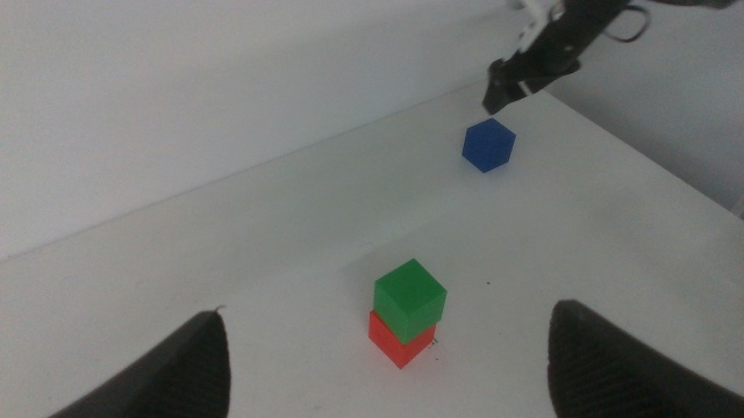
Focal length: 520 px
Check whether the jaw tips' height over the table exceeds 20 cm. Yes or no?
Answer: Yes.
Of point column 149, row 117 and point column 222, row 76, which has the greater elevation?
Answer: Point column 222, row 76.
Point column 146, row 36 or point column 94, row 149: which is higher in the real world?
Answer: Point column 146, row 36.
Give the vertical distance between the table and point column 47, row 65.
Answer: Around 22.9 cm.
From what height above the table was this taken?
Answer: Around 51.4 cm.
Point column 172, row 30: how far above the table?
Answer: Around 22.5 cm.
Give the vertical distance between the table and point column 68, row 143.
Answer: Around 13.4 cm.
